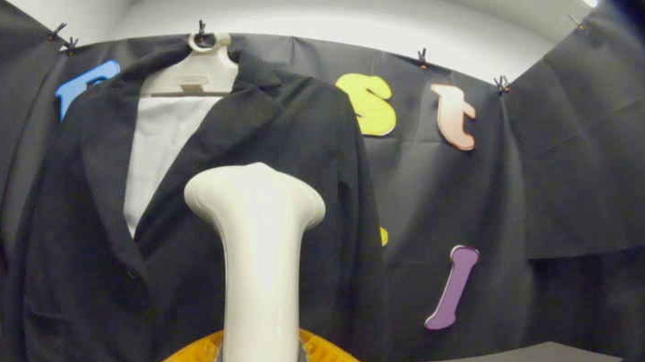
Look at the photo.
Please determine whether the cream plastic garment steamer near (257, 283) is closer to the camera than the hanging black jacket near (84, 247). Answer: Yes.
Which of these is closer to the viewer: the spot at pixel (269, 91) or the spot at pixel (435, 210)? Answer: The spot at pixel (269, 91).
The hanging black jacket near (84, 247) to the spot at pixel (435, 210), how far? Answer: 32.3 inches.
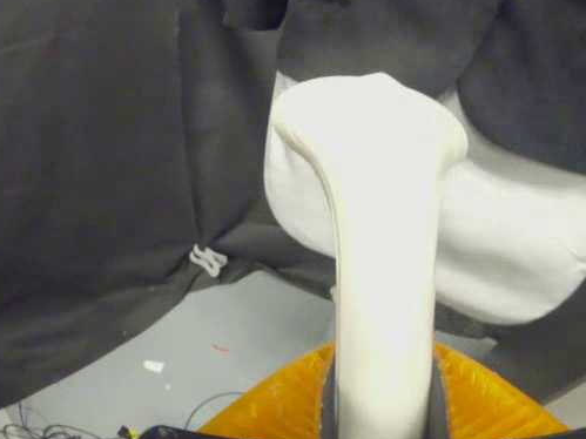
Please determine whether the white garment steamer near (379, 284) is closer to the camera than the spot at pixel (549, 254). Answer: Yes.
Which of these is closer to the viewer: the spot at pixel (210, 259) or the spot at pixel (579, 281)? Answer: The spot at pixel (579, 281).
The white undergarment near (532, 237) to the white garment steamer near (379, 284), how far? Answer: 7.8 inches.
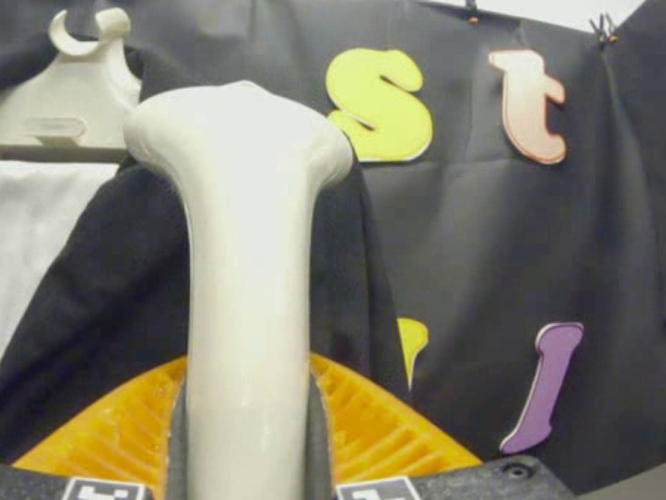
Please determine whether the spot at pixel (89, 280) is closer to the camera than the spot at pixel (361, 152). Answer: Yes.
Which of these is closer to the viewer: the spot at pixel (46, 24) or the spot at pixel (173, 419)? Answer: The spot at pixel (173, 419).
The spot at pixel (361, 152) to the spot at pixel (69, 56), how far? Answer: 21.2 inches.
